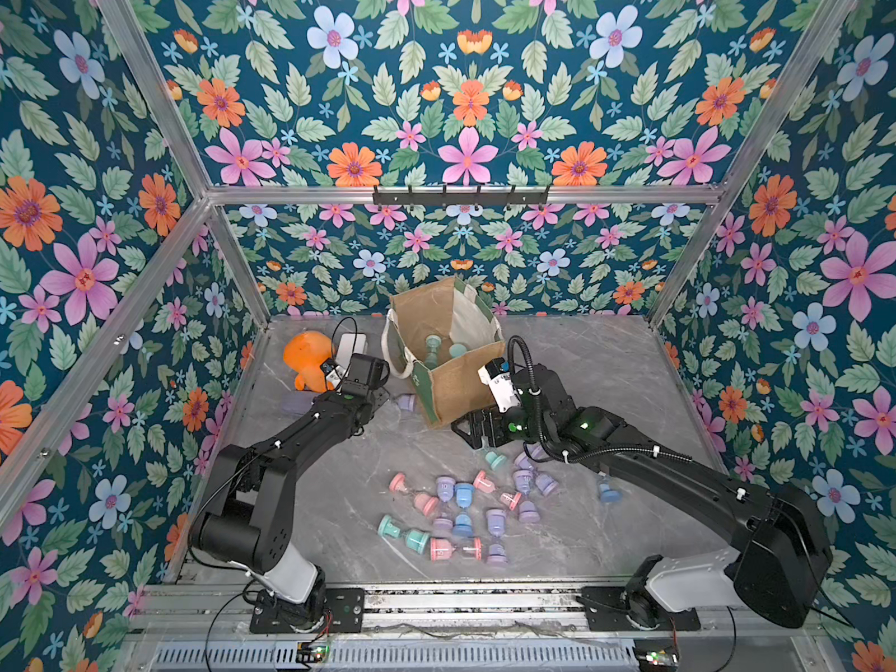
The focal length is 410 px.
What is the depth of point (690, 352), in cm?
111.5
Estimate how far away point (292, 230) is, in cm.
103.3
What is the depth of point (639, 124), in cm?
84.7
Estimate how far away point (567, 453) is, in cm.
56.9
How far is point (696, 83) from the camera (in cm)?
79.0
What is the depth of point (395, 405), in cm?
102.8
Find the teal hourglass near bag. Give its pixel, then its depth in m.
(433, 341), 1.123 m
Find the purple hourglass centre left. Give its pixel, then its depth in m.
(445, 484), 0.871 m
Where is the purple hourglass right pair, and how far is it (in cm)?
(545, 484), 87.7 cm
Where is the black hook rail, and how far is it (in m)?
(528, 198), 0.935 m
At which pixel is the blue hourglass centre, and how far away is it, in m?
(463, 491), 0.877 m
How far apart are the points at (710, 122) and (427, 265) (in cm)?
69.5
